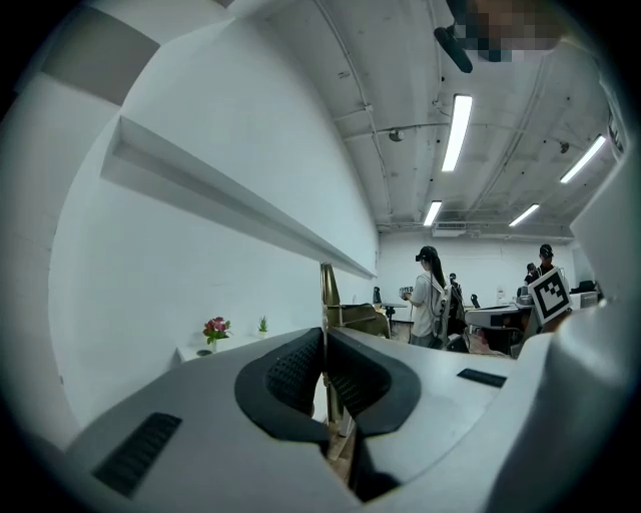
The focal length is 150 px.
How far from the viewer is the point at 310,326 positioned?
1.454m

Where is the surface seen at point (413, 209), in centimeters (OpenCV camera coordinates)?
(263.6, -130.0, 385.2)

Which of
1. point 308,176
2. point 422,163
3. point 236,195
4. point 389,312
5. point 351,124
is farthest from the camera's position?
point 389,312

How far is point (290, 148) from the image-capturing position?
0.875 meters

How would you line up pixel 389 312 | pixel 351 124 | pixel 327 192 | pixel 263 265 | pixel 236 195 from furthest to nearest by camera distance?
pixel 389 312
pixel 351 124
pixel 327 192
pixel 263 265
pixel 236 195

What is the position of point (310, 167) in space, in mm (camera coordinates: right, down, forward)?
(-79, -698, 1107)

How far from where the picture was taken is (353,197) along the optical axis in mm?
2199

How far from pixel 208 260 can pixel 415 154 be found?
3255 mm

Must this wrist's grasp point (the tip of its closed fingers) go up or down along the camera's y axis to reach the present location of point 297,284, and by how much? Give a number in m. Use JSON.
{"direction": "down", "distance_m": 0.187}

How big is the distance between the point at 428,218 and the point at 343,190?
286.8 cm

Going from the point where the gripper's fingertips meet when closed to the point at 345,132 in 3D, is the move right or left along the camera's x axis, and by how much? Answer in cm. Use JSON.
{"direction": "right", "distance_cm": 32.7}

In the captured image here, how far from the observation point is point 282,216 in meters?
0.895

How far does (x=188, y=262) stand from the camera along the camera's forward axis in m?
0.525

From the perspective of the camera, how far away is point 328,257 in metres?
1.758

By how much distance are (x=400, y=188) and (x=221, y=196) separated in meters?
3.639

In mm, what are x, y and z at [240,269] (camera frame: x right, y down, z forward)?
(-435, 75, 765)

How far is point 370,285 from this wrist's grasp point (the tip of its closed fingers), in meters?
4.489

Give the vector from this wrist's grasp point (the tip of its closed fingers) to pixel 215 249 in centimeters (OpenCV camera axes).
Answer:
(-50.7, -7.8, 52.6)

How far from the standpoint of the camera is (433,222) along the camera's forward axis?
3.928m

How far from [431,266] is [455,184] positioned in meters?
3.076

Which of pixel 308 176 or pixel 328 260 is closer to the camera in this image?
pixel 308 176

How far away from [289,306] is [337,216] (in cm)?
101.3

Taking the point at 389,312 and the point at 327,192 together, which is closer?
the point at 327,192

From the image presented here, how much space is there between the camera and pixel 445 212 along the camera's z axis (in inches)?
146.38

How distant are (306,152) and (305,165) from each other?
12.6cm

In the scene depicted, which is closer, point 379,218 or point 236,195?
point 236,195

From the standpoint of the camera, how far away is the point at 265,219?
90.7 cm
